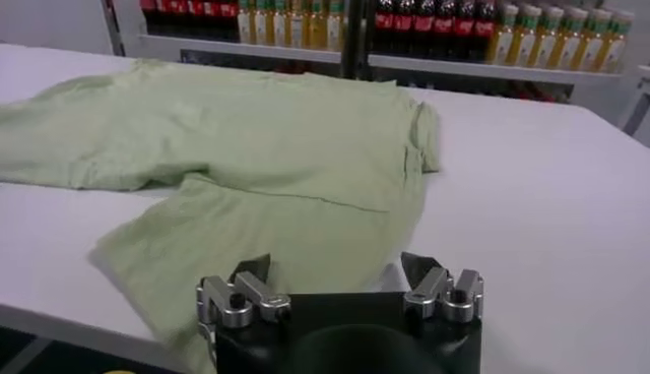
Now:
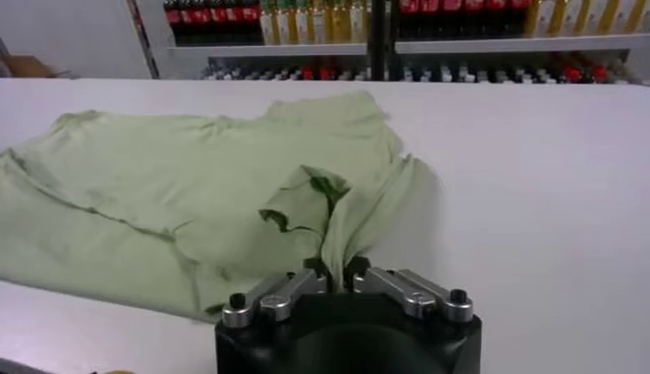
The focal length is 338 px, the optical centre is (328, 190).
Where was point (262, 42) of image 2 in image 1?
[238, 40]
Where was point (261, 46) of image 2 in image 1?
[237, 44]
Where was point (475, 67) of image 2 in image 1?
[440, 86]
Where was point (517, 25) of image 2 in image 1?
[479, 52]
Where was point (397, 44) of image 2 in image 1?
[370, 56]
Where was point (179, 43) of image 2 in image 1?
[151, 31]
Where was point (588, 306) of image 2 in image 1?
[525, 271]
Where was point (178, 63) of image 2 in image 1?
[149, 52]
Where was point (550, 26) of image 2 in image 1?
[508, 57]
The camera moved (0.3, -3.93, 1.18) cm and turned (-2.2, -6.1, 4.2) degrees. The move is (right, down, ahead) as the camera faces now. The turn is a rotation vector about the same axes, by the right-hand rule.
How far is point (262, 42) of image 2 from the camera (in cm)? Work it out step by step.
Same point in image 1: (238, 40)
Lens distortion: small
Corrected for the turn = (238, 40) rotated by (2.2, 6.1, -4.2) degrees = (263, 34)
Shift in y = 34 - 42 = -8 px, too small to triangulate
Depth ≈ 136.8 cm
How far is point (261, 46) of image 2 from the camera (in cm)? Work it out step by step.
Same point in image 1: (237, 44)
Lens distortion: small
Corrected for the turn = (237, 44) rotated by (2.2, 6.1, -4.2) degrees = (263, 38)
Shift in y = 38 - 46 = -8 px, too small to triangulate
Depth ≈ 134.2 cm
